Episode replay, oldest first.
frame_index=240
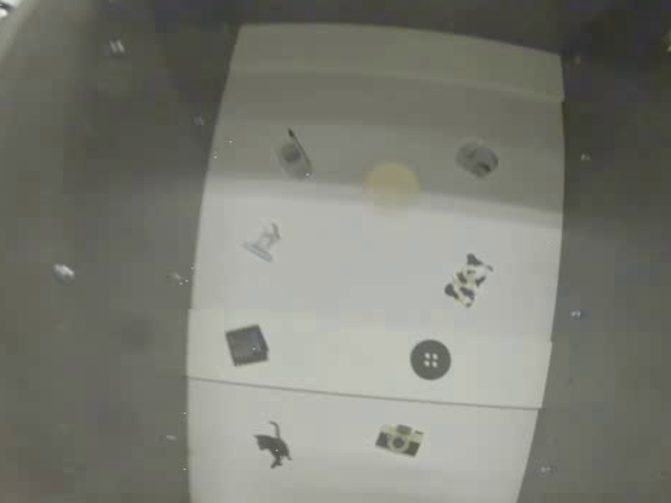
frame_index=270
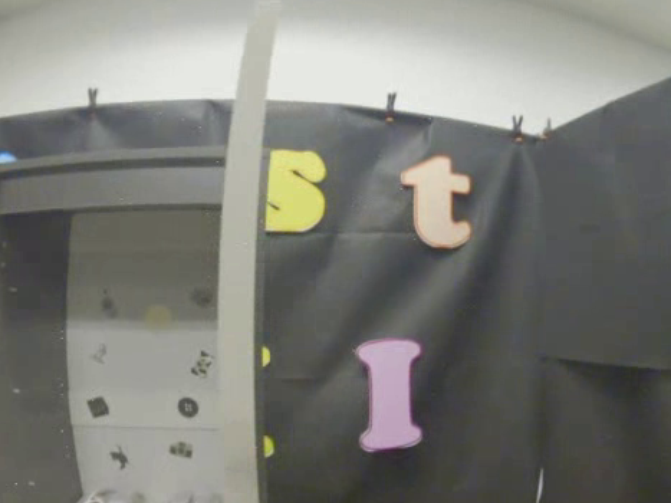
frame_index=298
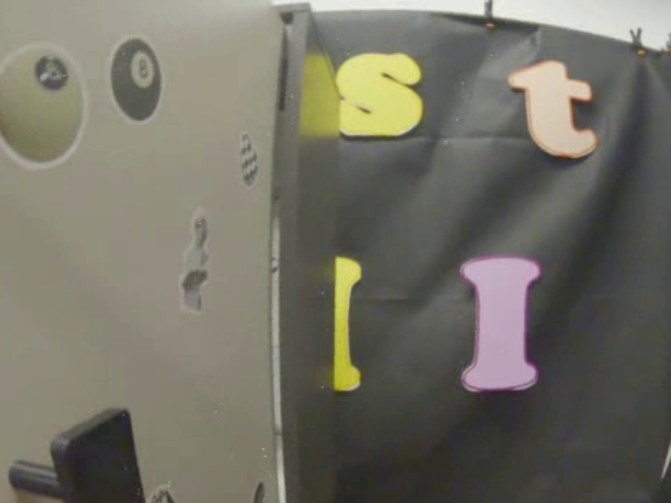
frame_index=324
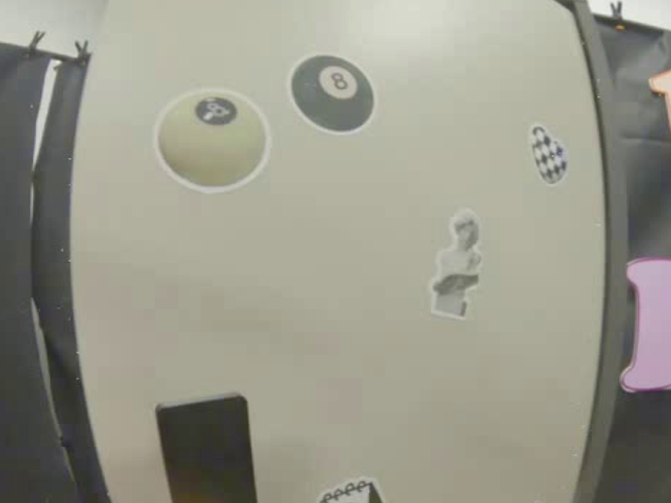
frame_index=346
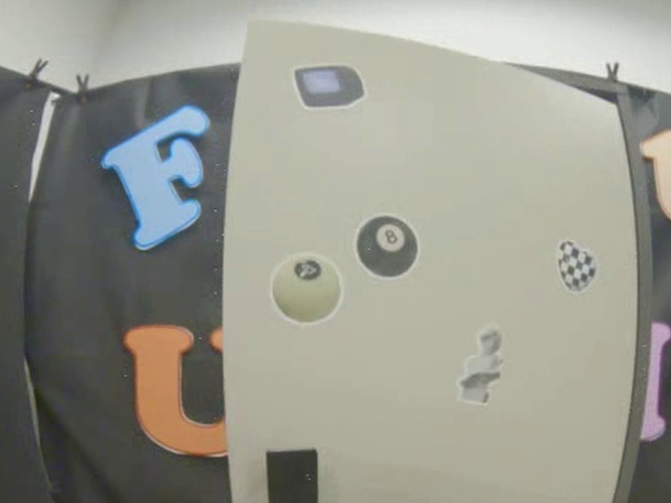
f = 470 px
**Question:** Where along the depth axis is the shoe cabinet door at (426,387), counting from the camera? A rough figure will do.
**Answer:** Its depth is about 29 centimetres.

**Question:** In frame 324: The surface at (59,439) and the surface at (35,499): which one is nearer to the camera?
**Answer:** It's the surface at (35,499).

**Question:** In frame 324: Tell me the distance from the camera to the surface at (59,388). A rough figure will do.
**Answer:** Close to 95 centimetres.

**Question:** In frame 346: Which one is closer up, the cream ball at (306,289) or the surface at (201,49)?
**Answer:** The nearer one is the cream ball at (306,289).

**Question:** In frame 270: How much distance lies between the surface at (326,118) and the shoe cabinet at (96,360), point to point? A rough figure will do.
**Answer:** 89 centimetres

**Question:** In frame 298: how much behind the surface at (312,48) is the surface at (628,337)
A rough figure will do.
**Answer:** Roughly 40 centimetres farther from the camera.

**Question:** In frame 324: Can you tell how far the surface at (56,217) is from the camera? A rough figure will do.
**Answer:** It's about 101 centimetres away.

